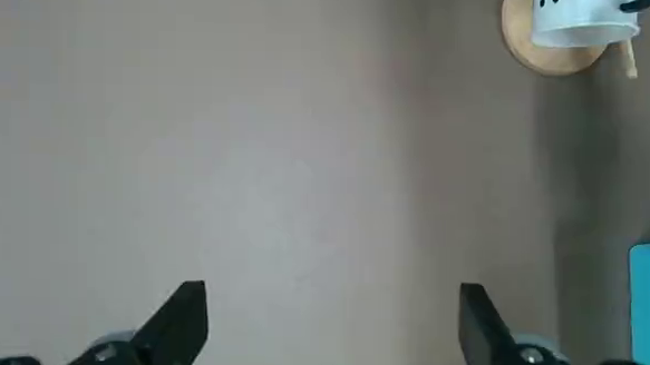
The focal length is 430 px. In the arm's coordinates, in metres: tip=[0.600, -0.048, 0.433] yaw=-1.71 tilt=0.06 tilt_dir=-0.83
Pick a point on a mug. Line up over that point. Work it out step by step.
Mug: pixel (581, 8)
Going straight down, the gripper lands at: (346, 159)
Gap right in the image ≈ 0.207 m
Gap up in the image ≈ 0.154 m
Image right, in the arm's axes = (cos(yaw), sin(yaw)) = (cos(-1.71), sin(-1.71)) = (-0.139, -0.990)
Image up, in the arm's axes = (-sin(yaw), cos(yaw)) = (0.990, -0.139)
Move = gap right × image right + gap up × image up = 0.207 × (-0.139, -0.990) + 0.154 × (0.990, -0.139) = (0.124, -0.226) m
Target = tip + move = (0.600, -0.048) + (0.124, -0.226) = (0.724, -0.274) m
Distance to move = √(0.124² + (-0.226)²) = 0.258 m
Lined up before the move (within 0.02 m)? 0.258 ≥ 0.02, so no
